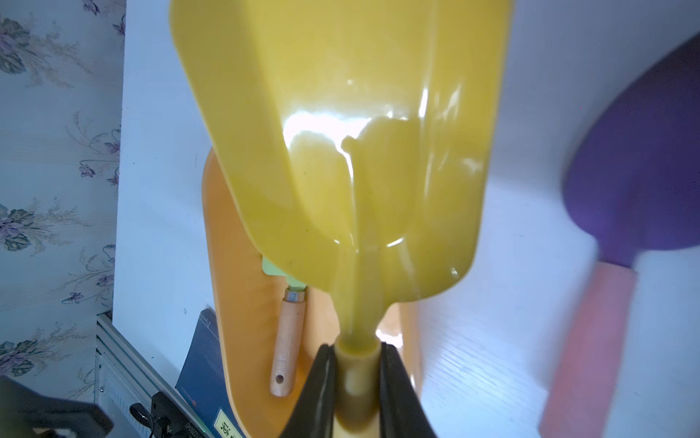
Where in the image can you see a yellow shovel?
[340, 132]

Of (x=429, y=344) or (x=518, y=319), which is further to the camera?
(x=429, y=344)

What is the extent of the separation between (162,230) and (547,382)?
443 mm

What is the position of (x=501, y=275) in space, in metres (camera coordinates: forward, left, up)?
(0.169, -0.105, -0.037)

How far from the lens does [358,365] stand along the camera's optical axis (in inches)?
2.90

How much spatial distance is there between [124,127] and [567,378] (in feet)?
1.826

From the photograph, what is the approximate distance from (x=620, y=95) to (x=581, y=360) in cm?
13.7

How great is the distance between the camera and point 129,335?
0.424 m

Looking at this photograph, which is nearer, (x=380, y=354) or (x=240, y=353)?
(x=380, y=354)

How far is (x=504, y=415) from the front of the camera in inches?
6.94

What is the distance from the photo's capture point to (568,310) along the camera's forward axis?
0.155m

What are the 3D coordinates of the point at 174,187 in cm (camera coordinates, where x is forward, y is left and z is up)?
(32.4, 23.1, 3.8)

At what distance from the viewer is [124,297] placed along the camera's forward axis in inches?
16.51

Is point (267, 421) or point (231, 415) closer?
point (267, 421)

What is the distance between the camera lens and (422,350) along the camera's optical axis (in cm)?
19.7

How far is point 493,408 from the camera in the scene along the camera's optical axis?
17.9 cm

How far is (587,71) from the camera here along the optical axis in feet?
0.465

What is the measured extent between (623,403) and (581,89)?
177 millimetres
